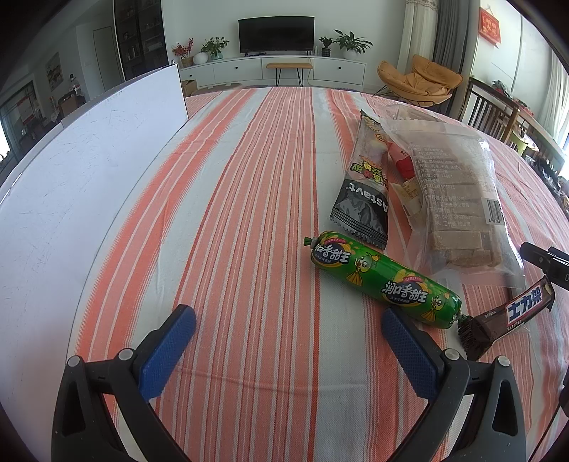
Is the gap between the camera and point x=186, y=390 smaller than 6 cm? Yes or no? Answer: no
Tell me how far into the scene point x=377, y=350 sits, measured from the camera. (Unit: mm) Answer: approximately 99 mm
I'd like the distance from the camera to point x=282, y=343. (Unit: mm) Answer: approximately 104 mm
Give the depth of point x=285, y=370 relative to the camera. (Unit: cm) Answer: approximately 9.5 cm
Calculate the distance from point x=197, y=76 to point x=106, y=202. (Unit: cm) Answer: approximately 286.2 cm
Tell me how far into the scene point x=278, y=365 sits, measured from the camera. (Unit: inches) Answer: approximately 3.8 in
